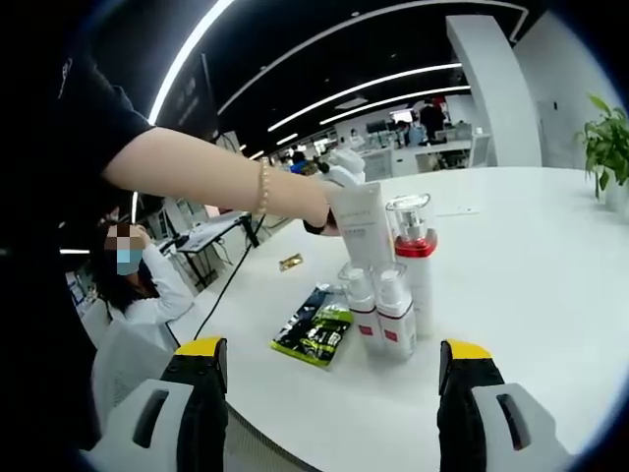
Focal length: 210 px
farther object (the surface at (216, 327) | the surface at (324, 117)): surface at (324, 117)
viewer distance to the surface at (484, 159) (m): 1.40
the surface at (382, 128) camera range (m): 4.74
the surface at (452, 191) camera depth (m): 0.63
